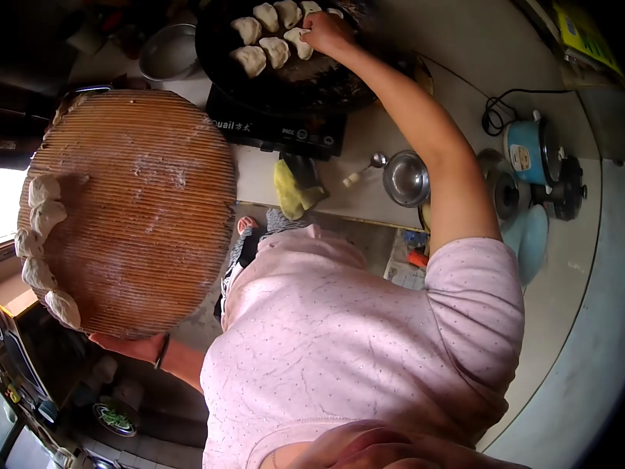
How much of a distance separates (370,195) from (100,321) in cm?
64.0

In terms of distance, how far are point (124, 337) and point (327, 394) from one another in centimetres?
29.5

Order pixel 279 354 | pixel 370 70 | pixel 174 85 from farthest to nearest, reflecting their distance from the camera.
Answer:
pixel 174 85 > pixel 370 70 > pixel 279 354

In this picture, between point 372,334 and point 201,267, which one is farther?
point 201,267

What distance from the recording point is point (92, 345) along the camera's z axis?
3.931ft

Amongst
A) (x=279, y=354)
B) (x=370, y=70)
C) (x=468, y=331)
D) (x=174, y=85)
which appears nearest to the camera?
(x=468, y=331)

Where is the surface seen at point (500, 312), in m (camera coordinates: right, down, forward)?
(0.154, 0.063, 0.142)

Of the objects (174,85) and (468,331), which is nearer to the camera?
(468,331)

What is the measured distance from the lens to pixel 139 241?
265mm

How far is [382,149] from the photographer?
57.5 cm

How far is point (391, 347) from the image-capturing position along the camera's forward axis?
0.17m

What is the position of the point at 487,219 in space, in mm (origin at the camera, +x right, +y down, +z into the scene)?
(185, -14, 202)

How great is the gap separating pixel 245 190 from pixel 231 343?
390mm

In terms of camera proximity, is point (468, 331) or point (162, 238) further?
point (162, 238)

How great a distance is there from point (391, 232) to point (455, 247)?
1.39m

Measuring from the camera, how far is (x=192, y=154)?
11.61 inches

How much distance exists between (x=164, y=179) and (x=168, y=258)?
11.0 cm

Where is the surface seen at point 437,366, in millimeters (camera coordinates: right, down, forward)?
(95, 96, 141)

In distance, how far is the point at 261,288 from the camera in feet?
1.04

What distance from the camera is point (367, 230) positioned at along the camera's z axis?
146.4cm

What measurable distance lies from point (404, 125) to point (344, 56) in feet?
0.44

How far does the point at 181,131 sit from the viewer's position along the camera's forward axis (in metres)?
0.29

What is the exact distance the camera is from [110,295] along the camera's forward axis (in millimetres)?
240
